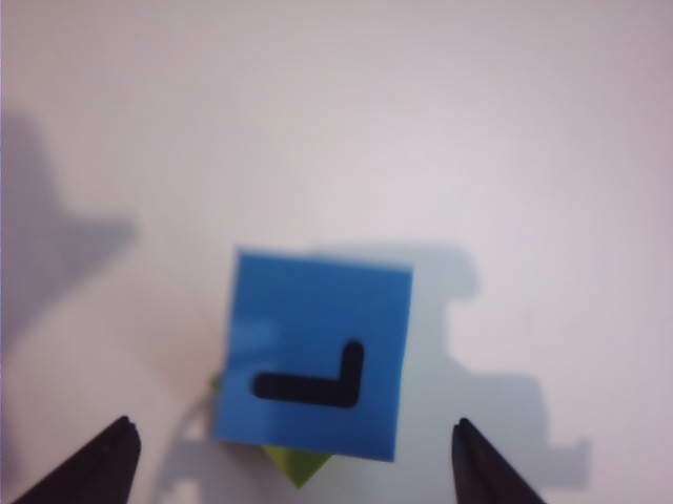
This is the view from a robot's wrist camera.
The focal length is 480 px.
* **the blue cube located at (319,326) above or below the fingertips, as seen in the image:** above
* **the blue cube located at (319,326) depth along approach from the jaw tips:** 1.3 inches
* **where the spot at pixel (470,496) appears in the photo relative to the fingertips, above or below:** below
